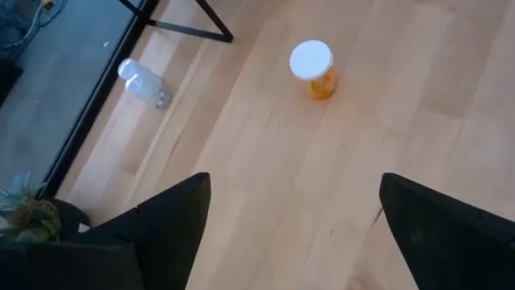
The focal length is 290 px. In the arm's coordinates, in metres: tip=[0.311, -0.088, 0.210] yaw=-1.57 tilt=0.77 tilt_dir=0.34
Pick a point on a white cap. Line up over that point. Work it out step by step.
White cap: pixel (312, 66)
Spot straight below the gripper: (341, 229)
Offset right in the picture ≈ -0.009 m
Offset up in the picture ≈ 0.159 m
Picture right, in the arm's axes = (cos(yaw), sin(yaw)) = (cos(-1.57), sin(-1.57)) = (0.001, -1.000)
Picture up, in the arm's axes = (-sin(yaw), cos(yaw)) = (1.000, 0.001)
Move = offset right × picture right + offset up × picture up = -0.009 × (0.001, -1.000) + 0.159 × (1.000, 0.001) = (0.159, 0.009) m
Goal = tip + move = (0.311, -0.088) + (0.159, 0.009) = (0.470, -0.079) m
Length of the move = √(0.159² + 0.009²) = 0.159 m
Lined up before the move (within 0.02 m)? 0.159 ≥ 0.02, so no
